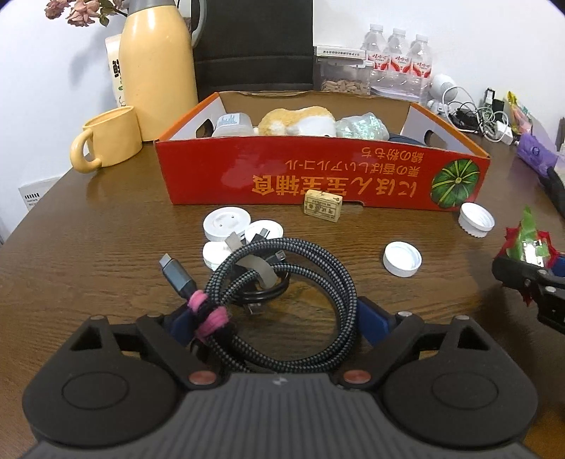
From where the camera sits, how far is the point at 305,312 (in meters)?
0.162

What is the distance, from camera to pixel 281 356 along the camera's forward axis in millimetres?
140

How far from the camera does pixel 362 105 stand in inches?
14.86

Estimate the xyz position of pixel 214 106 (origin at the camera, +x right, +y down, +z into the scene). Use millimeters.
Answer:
(-98, -191, 349)

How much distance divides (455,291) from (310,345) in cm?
12.0

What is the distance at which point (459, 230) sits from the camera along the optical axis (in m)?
0.221

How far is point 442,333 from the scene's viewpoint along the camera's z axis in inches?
3.11

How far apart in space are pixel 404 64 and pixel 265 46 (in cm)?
33.6

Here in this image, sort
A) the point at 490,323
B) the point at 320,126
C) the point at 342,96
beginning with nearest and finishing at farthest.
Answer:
1. the point at 490,323
2. the point at 320,126
3. the point at 342,96

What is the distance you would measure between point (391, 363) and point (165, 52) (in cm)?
47.9

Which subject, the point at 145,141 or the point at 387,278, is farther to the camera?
the point at 145,141

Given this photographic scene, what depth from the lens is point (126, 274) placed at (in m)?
0.184

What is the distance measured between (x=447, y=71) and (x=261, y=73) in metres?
0.524

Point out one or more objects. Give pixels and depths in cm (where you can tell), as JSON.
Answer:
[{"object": "red cardboard box", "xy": [318, 176], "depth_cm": 22.4}, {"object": "yellow mug", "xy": [109, 141], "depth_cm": 32.5}, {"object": "coiled braided cable", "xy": [283, 303]}, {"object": "plush toy", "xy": [300, 121], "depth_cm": 28.3}, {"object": "small tan block", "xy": [322, 207], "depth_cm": 22.4}]

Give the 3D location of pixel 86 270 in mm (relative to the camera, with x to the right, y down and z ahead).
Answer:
(-172, 31, 186)

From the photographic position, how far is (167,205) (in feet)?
0.836

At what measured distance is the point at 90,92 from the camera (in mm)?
541

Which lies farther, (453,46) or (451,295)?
(453,46)
